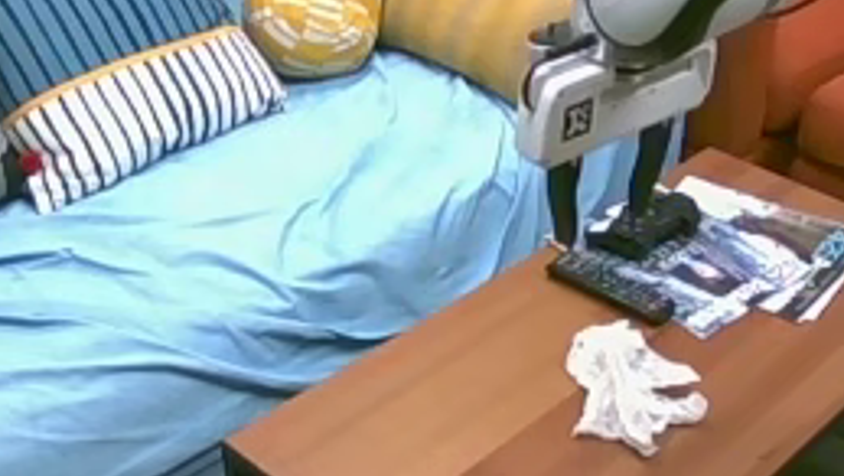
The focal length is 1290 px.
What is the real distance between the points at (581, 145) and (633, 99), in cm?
6.1
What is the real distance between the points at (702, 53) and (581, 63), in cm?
12.8
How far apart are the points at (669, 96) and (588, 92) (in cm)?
10.3
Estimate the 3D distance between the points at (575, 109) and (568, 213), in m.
0.104
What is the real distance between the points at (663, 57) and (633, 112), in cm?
19.7
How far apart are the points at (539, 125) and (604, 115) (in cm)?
6.8
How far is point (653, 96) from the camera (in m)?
1.070
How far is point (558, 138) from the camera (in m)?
1.016
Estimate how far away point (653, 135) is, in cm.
110.8
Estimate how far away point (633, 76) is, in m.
1.023
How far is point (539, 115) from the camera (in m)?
0.998
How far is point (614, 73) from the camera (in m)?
1.021
